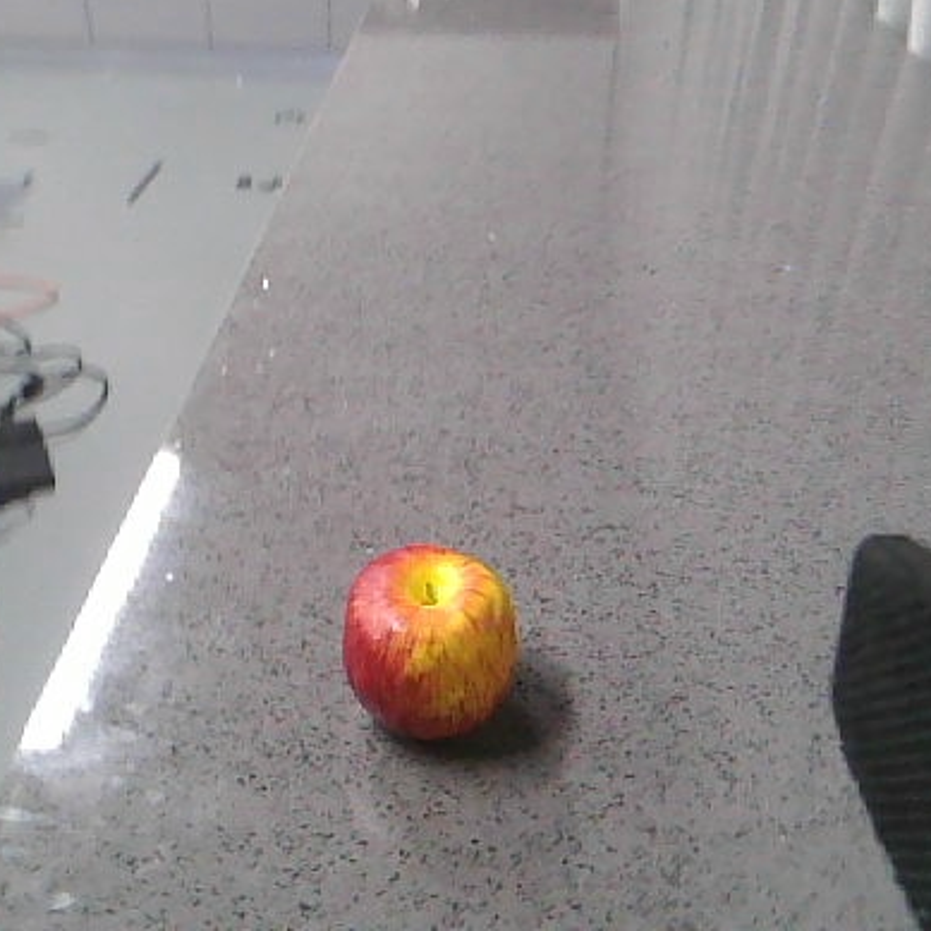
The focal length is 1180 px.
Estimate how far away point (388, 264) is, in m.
0.874
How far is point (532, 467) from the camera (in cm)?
65.2
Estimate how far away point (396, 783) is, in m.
0.468
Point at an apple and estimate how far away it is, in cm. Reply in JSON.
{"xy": [429, 642], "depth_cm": 45.8}
